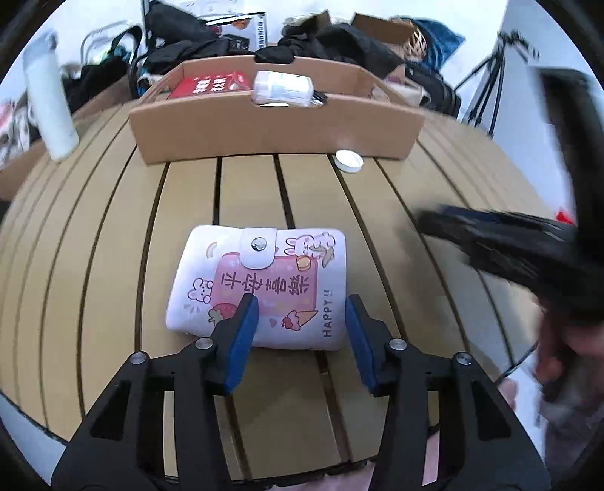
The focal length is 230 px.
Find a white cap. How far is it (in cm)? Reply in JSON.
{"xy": [348, 161], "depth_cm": 22.8}
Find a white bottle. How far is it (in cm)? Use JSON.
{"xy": [283, 88], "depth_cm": 26.6}
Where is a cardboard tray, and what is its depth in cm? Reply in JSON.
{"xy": [272, 125], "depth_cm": 20.0}
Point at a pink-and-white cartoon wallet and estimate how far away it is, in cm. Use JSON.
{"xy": [261, 286], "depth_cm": 12.8}
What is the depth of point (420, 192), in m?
0.23
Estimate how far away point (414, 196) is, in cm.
22.7
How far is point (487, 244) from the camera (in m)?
0.08
